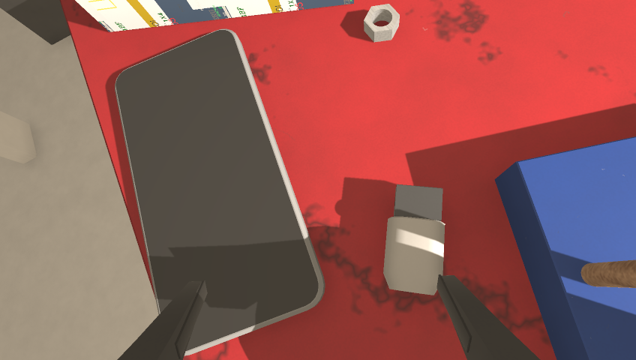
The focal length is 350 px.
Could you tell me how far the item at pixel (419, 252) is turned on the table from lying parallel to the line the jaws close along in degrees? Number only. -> 81
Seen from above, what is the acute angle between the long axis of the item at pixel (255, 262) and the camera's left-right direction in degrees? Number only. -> 70
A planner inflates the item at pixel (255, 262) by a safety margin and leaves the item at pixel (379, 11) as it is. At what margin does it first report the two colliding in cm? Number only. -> 6.5
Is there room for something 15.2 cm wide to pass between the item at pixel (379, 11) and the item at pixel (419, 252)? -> No
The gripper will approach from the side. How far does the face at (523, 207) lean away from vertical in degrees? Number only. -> 0
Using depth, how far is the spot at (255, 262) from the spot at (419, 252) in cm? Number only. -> 7.1
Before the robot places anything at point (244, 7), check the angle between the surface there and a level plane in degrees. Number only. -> 90
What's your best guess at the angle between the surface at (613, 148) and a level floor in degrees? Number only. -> 0
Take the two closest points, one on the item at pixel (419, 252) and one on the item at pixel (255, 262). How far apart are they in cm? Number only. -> 2.6
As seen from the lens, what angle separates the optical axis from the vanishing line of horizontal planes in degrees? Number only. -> 72
